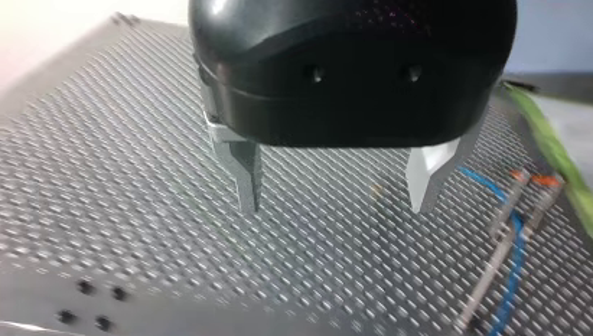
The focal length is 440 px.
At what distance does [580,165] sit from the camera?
2.233 ft

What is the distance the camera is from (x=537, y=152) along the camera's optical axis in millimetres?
690

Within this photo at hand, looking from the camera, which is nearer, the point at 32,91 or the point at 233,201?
the point at 233,201

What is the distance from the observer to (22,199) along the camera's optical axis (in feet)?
1.49

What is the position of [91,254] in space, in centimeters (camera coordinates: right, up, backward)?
(-18.9, -8.0, -40.8)

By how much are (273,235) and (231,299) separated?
0.300ft

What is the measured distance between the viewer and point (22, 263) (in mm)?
390

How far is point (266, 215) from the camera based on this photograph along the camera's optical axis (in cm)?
48.4

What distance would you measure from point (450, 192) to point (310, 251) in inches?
9.01

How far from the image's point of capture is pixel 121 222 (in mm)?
447

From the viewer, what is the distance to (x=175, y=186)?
0.50m

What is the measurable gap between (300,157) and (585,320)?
362 mm

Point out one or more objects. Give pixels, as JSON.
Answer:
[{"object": "blue cable", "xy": [515, 258]}, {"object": "orange-tipped clip", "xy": [546, 182]}]

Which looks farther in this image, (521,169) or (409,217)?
(521,169)

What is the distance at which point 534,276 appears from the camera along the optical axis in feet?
1.51

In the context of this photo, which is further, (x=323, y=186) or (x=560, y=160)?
(x=560, y=160)

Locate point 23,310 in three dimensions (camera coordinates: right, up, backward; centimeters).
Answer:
(-21.8, -11.5, -35.2)
